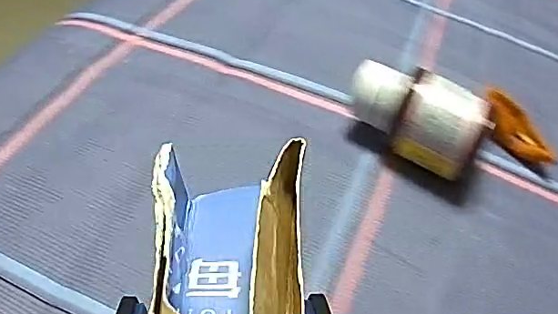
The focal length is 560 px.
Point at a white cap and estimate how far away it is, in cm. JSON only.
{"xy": [378, 89], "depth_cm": 25.9}
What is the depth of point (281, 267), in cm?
11.8
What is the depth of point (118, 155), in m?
0.256
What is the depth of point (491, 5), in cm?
42.9
